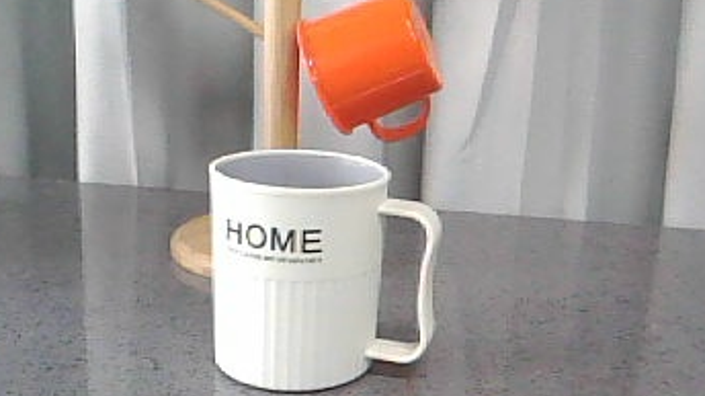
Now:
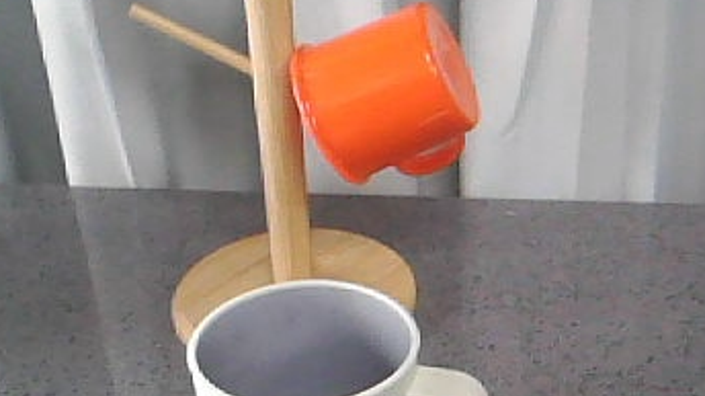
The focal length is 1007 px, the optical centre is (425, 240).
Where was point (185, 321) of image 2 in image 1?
[183, 246]
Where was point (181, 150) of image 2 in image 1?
[180, 160]
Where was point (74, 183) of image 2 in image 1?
[83, 179]
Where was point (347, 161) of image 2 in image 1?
[337, 106]
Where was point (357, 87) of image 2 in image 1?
[349, 42]
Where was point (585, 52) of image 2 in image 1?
[532, 79]
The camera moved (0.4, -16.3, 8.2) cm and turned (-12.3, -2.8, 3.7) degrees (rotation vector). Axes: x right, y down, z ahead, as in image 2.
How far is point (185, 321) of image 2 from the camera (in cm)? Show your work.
In image 1: (183, 246)
Lens distortion: small
Without the rotation = (183, 246) rotated by (12.3, 2.8, -3.7) degrees = (224, 42)
Parallax in y = 42 − 321 = -279 px
Pixels from centre = 42 − 240 = -198 px
Depth = (focal length × move down − pixels from centre × move ahead) / parallax = (1007 × (-16.3) − (-198) × 8.2) / (-279) = (-16414.1 − (-1623.6)) / (-279) = -14790.5 / (-279) = 53.0 cm
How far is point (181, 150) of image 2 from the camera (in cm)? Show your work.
In image 1: (180, 160)
Lens distortion: small
Without the rotation = (180, 160) rotated by (12.3, 2.8, -3.7) degrees = (211, -47)
Parallax in y = -47 − 150 = -197 px
Pixels from centre = -47 − 240 = -287 px
Depth = (focal length × move down − pixels from centre × move ahead) / parallax = (1007 × (-16.3) − (-287) × 8.2) / (-197) = (-16414.1 − (-2353.4)) / (-197) = -14060.7 / (-197) = 71.4 cm
